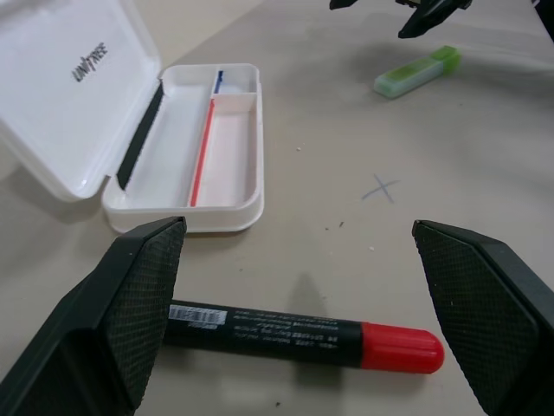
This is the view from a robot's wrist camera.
1. What's the z-distance of the faint pen cross at column 382, row 188 from the camera? Use centimeters. Roughly is fine. Say it as you would aloud.
twenty-one centimetres
2. the surface at column 343, row 118 vs the red marker at column 303, row 333, which is further away
the surface at column 343, row 118
3. So how far is the faint pen cross at column 382, row 188 from the surface at column 86, row 291? Use centimeters. Roughly is fine. Say it as you would aloud.
eighteen centimetres
4. What depth would a depth sensor at the camera report for the surface at column 190, row 192? Use centimeters. Roughly is fine. Say it as you would aloud.
twenty centimetres
5. What's the length of the vector from the surface at column 200, row 80 to the red marker at column 303, row 333? Use centimeters. Roughly is fine. Say it as you would aloud.
twenty-five centimetres
6. Hey, which is nearer the camera, the surface at column 120, row 300 or the surface at column 248, row 282?
the surface at column 120, row 300
7. The surface at column 132, row 88 vs the surface at column 86, row 291, which is nearer the lens?
the surface at column 86, row 291
